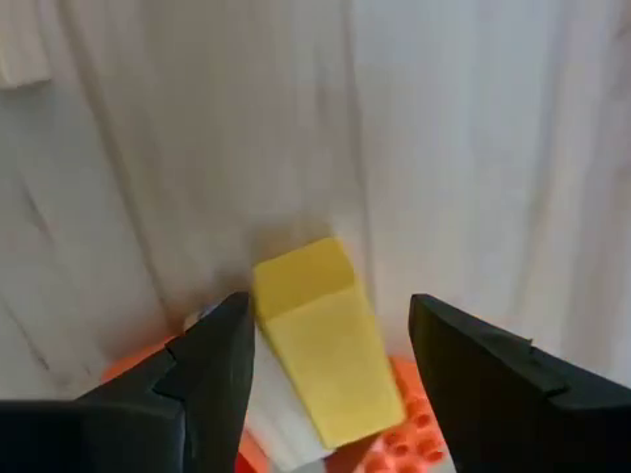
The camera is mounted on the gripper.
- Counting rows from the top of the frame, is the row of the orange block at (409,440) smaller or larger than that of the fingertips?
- Larger.
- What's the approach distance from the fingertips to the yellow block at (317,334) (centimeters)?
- 1.1 centimeters.
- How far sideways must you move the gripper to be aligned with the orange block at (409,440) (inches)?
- 1.3 inches right.
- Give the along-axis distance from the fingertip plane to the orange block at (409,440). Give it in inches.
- 1.3 inches.
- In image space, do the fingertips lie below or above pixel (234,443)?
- Above.
